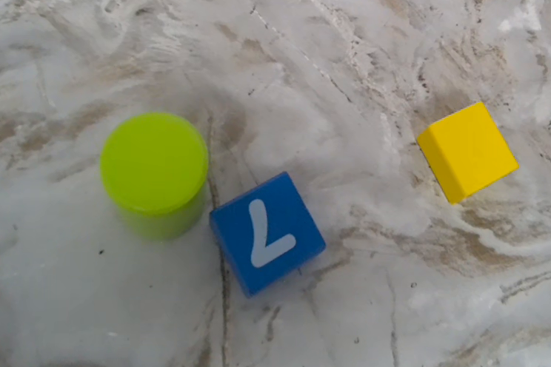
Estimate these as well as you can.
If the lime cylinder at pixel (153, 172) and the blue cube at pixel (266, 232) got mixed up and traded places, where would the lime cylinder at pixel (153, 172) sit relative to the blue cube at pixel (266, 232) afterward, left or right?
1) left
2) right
2
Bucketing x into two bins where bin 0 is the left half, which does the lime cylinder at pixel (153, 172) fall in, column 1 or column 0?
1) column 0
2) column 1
1
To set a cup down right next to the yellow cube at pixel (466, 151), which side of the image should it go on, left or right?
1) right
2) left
1
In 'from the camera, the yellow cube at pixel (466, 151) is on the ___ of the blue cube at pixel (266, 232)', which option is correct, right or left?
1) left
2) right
2
